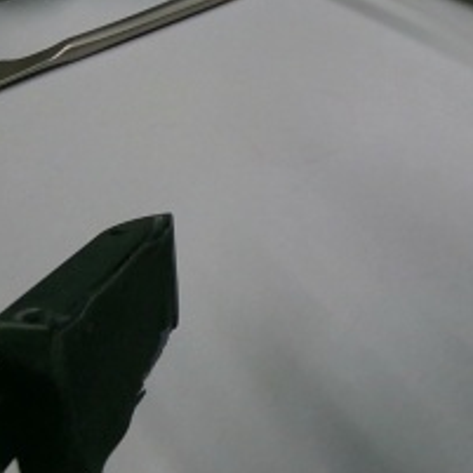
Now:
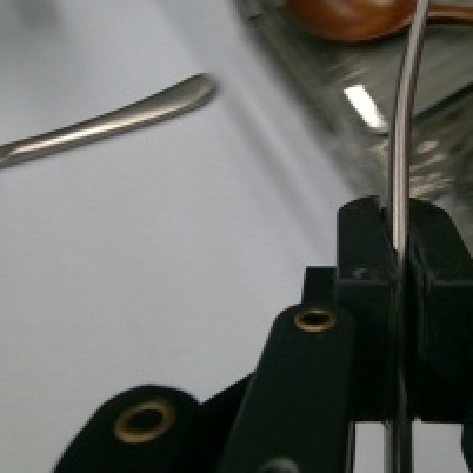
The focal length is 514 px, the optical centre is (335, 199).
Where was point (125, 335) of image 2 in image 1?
[249, 160]
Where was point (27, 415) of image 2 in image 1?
hidden
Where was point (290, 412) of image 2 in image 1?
on the gripper
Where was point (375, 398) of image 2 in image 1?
on the gripper
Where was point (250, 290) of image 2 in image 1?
[383, 92]
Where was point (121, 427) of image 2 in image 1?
on the gripper
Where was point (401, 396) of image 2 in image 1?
on the gripper
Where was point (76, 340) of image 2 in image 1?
[187, 178]
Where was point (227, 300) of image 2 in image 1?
[360, 105]
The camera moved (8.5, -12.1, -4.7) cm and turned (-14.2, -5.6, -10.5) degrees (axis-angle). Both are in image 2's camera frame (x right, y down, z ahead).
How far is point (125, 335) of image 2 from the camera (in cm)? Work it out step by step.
In image 1: (249, 160)
Lens distortion: small
With the camera's turn undone = (249, 160) rotated by (14.2, 5.6, 10.5) degrees = (318, 17)
Parallax in y = 17 - 335 = -318 px
Pixels from centre = 17 - 199 = -182 px
Depth = (focal length * move down - pixels from centre * move ahead) / parallax = (514 * (-12.1) - (-182) * (-4.7)) / (-318) = (-6219.4 - 855.4) / (-318) = -7074.8 / (-318) = 22.2 cm
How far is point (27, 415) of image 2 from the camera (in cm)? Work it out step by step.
In image 1: hidden, so can't triangulate
Depth ~ 21.0 cm
